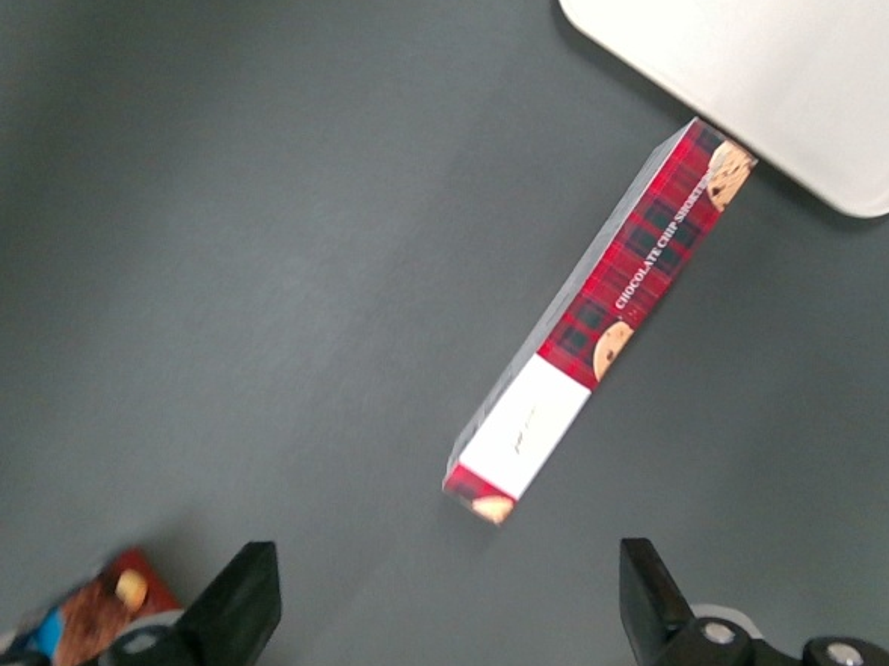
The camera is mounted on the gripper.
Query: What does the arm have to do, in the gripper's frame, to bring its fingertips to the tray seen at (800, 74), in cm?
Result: right by 21.6 centimeters / up by 19.4 centimeters / forward by 24.6 centimeters
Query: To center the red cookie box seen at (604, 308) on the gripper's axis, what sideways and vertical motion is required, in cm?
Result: right by 7.5 centimeters / up by 5.1 centimeters
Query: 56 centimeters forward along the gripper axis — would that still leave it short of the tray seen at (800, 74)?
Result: nope
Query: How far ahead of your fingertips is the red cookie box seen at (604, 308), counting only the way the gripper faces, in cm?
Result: 15.8 centimeters
